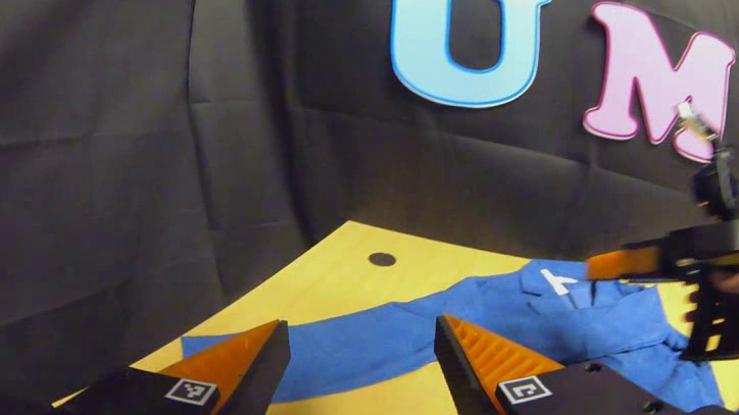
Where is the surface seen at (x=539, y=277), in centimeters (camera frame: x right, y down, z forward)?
(33.8, 16.4, 57.6)

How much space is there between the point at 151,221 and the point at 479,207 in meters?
0.740

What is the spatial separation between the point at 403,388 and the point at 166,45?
852 mm

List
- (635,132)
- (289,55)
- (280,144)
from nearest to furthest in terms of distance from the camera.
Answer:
(635,132) < (289,55) < (280,144)

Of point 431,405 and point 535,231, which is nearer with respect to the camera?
point 431,405

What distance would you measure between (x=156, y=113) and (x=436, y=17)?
2.100ft

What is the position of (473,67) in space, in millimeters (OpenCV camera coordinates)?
(203, -301, 552)

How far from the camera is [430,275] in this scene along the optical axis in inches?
23.25

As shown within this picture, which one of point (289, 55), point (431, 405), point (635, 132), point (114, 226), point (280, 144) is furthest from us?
point (280, 144)

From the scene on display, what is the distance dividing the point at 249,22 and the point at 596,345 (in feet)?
3.307

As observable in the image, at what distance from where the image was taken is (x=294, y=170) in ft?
2.717

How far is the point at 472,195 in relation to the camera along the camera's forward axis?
0.675 meters

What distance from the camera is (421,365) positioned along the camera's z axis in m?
0.366

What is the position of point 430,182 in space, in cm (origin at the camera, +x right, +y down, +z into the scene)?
(13.3, -6.2, 70.0)

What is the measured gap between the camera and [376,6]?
1.828 feet

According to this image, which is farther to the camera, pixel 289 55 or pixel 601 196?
pixel 289 55

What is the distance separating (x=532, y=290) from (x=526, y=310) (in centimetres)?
8.2

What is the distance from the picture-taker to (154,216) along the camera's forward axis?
636mm

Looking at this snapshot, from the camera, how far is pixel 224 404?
0.074m

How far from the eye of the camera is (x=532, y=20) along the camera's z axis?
18.30 inches

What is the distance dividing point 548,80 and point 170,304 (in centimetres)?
103.4

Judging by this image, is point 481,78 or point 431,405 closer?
point 431,405

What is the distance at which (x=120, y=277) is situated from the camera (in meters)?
0.570
